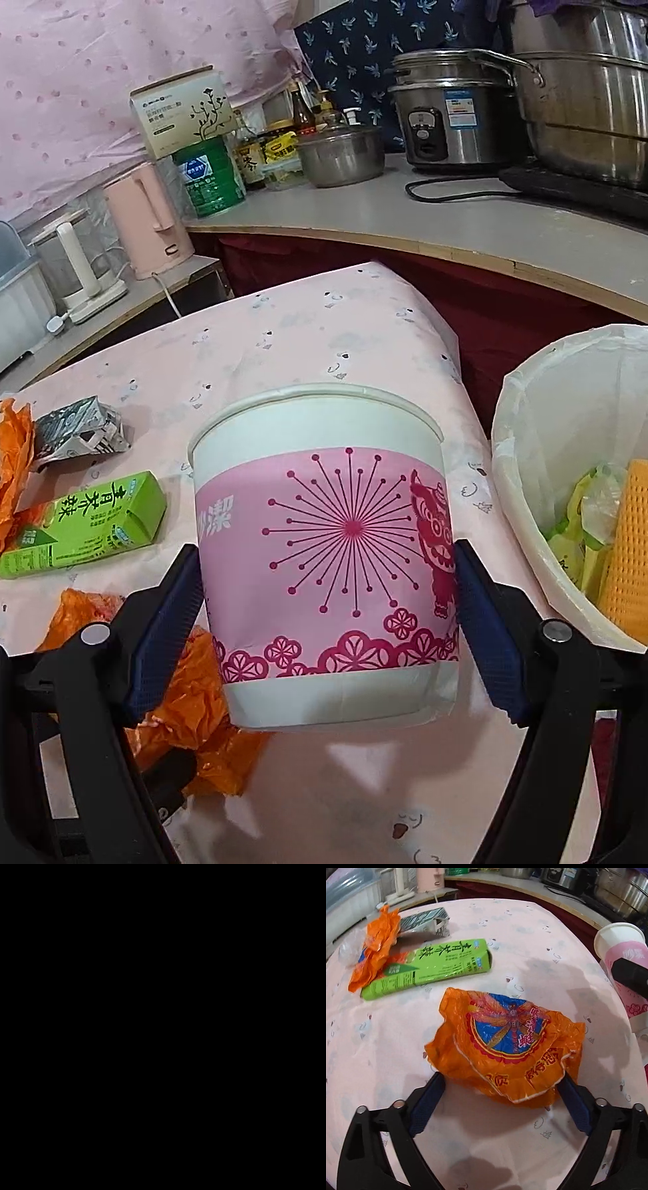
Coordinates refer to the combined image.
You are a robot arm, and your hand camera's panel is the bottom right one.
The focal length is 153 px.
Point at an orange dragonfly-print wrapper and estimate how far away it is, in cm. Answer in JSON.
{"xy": [509, 1046], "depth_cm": 9.9}
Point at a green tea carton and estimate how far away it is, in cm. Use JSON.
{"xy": [429, 964], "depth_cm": 14.6}
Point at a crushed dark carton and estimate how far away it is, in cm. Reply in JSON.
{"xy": [424, 921], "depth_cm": 15.1}
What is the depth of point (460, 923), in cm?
22.7
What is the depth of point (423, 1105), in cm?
7.4
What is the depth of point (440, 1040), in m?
0.101
